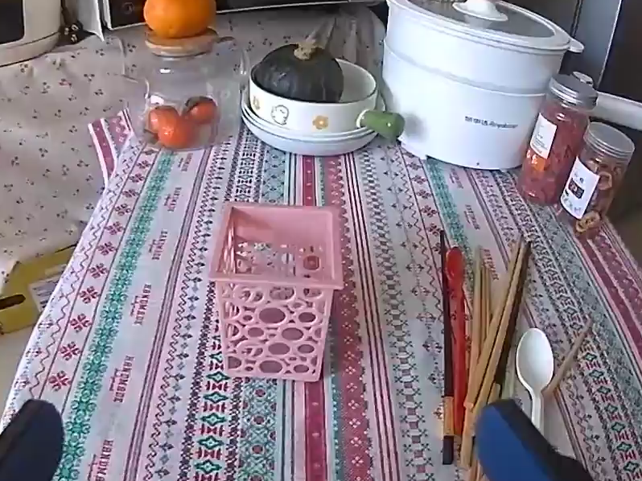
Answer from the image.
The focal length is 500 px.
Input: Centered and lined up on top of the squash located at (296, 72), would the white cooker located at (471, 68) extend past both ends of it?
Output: yes
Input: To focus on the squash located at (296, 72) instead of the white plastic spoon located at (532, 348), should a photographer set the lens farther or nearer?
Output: farther
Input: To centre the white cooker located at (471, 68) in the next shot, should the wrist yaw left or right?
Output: right
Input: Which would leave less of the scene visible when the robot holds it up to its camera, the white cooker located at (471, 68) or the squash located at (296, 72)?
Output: the white cooker
